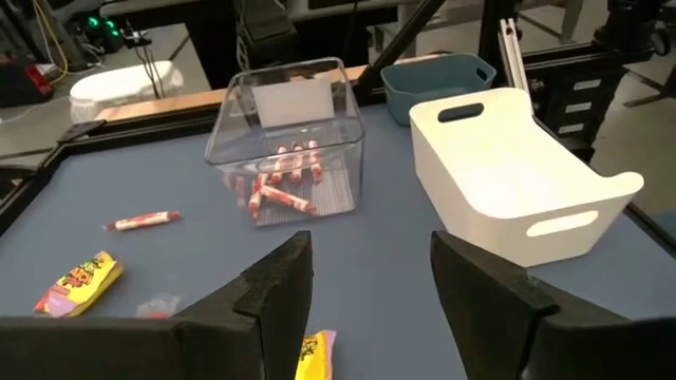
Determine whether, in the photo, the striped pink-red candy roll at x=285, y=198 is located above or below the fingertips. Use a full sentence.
In the photo, the striped pink-red candy roll at x=285, y=198 is above the fingertips.

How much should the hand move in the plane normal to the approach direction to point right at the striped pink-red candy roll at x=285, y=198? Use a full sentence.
Aligning the claw with the striped pink-red candy roll at x=285, y=198 in the tool frame takes 69 mm left and 72 mm down.

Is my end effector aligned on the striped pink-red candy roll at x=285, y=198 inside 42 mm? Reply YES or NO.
NO

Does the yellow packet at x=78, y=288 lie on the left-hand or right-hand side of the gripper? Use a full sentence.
The yellow packet at x=78, y=288 lies to the gripper's left.

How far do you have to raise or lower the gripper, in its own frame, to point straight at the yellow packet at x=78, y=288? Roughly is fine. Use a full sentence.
Viewed through the wrist-mounted camera, the yellow packet at x=78, y=288 is displaced vertically from the gripper's boresight by 145 mm down.

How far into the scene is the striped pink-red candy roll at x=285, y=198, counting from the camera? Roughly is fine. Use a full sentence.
From where the picture was taken, the striped pink-red candy roll at x=285, y=198 is about 358 mm away.

